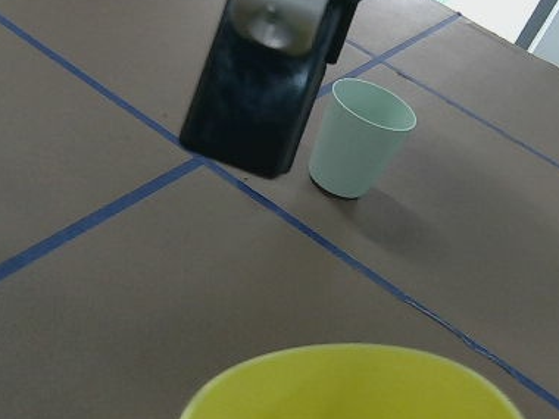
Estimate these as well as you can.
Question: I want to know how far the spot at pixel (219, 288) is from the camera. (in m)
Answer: 0.462 meters

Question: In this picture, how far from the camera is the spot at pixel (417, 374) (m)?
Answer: 0.202 meters

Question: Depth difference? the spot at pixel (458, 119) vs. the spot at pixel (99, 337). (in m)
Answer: 0.429 meters

